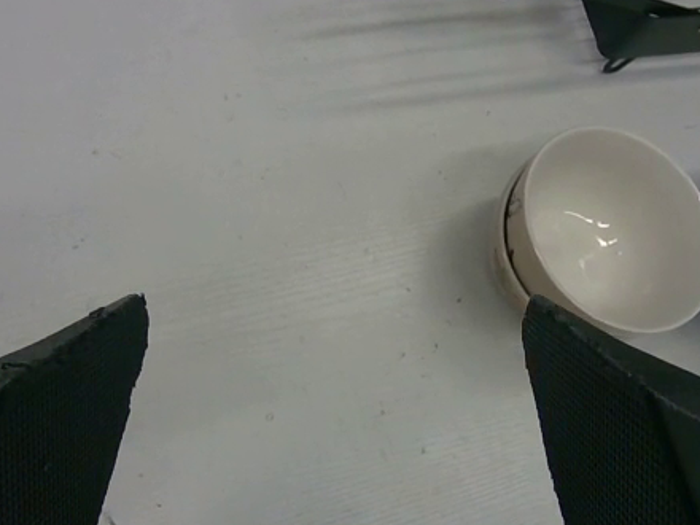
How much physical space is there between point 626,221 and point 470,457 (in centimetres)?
17.0

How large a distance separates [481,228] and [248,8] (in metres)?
0.22

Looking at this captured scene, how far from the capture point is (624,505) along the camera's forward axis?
3.70 inches

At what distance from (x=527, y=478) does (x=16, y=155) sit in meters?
0.36

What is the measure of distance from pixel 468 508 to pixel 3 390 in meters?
0.32

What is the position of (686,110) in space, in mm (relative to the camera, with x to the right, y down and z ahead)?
(252, -114, 452)

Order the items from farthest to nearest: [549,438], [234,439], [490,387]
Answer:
[490,387] > [234,439] > [549,438]

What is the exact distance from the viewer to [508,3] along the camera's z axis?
17.68 inches

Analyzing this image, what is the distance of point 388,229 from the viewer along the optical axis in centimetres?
39.4

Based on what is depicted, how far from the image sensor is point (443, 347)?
382 millimetres

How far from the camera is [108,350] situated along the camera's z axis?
0.13m

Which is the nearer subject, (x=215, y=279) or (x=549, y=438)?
(x=549, y=438)

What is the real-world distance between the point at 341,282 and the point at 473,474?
13.8 centimetres

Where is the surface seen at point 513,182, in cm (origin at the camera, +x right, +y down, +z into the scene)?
(9.1, -4.5, 34.2)

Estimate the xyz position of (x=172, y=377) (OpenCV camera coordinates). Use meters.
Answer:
(-0.100, 0.065, 0.353)

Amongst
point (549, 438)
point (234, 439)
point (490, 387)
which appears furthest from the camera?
point (490, 387)

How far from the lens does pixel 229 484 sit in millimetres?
346

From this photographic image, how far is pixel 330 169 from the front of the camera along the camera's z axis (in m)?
0.40

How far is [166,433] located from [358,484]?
111mm

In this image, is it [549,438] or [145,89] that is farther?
[145,89]

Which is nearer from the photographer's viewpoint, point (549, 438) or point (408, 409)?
point (549, 438)

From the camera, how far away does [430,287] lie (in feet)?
1.28

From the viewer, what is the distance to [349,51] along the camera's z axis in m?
0.42
